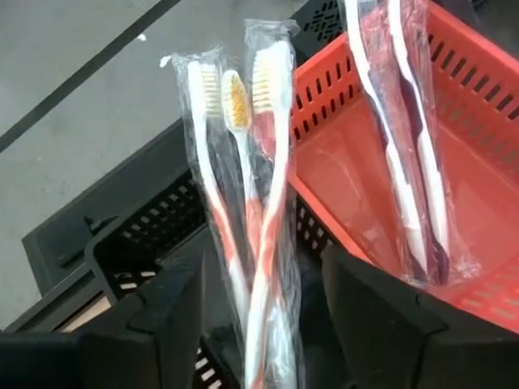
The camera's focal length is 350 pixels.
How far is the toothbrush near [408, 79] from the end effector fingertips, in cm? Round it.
11 cm
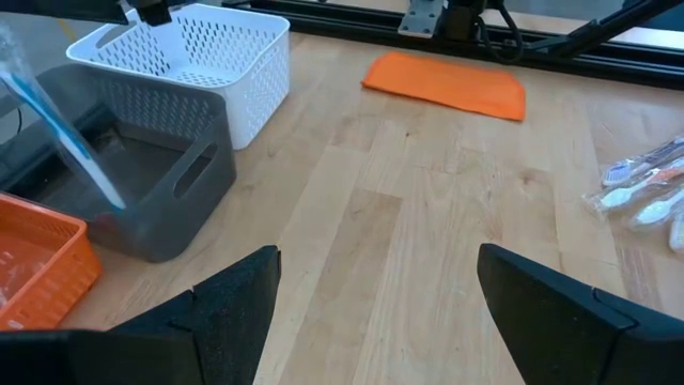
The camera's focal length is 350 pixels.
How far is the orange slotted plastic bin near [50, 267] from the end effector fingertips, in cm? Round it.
24 cm
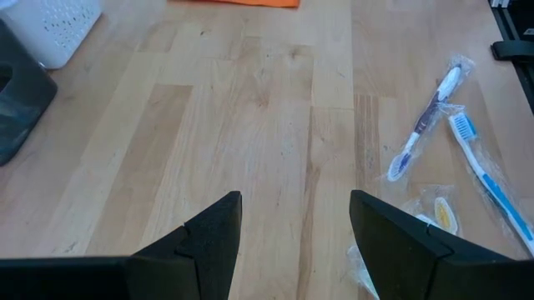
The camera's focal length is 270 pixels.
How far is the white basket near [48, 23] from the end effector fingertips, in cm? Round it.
37 cm
